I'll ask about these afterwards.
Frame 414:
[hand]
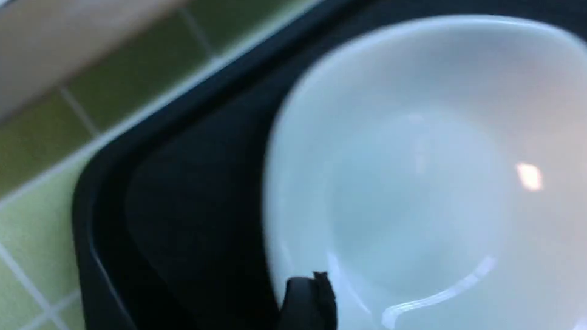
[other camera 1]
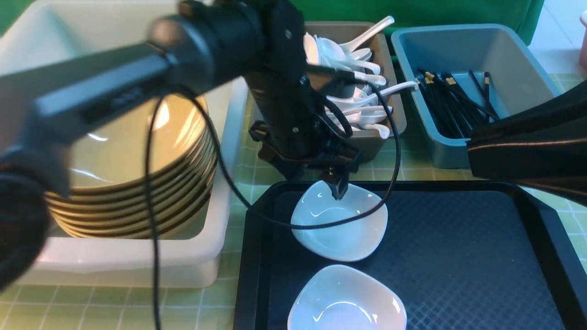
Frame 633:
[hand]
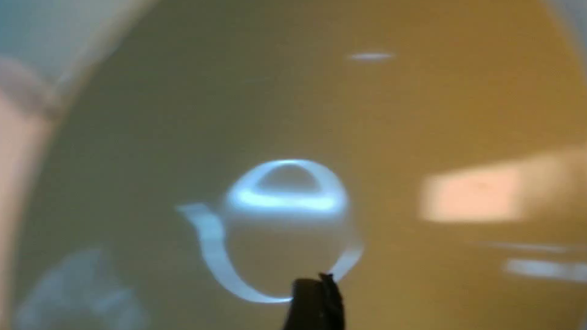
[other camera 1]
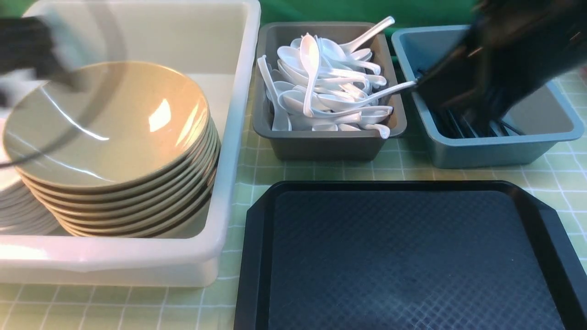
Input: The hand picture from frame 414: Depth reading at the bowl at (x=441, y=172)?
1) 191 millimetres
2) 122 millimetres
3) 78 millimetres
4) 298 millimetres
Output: 1
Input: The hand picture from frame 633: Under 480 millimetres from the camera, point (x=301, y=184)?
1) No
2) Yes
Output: 2
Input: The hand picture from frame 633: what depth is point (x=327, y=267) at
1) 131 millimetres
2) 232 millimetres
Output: 2
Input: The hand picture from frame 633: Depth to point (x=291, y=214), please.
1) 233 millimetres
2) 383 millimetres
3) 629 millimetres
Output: 1
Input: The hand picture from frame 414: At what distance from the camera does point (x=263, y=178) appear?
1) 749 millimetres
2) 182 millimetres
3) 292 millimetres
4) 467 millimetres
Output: 2
